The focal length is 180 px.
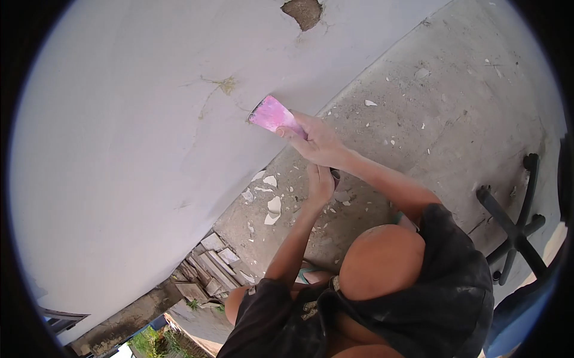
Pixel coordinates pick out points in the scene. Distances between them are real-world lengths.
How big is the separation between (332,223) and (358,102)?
373 mm

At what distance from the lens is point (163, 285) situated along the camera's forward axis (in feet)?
3.936

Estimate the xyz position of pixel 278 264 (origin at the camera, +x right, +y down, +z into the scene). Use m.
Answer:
(-0.028, 0.178, 0.356)

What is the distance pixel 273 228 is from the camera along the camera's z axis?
67.7 cm

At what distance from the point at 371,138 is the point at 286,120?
11.37 inches

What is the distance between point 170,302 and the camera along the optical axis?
3.880 feet

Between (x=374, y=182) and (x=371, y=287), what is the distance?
18.4 centimetres

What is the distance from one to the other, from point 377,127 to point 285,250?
0.384 metres

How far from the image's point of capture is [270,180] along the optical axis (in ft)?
1.986

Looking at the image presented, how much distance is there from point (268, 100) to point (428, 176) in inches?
18.35

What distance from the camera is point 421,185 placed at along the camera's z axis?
0.275 m

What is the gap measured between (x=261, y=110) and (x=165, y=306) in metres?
1.995

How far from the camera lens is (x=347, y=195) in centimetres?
52.7

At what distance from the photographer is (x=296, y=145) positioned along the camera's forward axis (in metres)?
0.275

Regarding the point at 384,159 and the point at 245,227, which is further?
the point at 245,227

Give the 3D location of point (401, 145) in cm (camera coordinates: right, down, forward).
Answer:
(29.4, -9.4, 42.6)

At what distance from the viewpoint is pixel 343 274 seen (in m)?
0.191

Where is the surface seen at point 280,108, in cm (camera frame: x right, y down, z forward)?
(-1.7, -10.4, 25.1)

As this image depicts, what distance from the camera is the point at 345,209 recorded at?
540mm
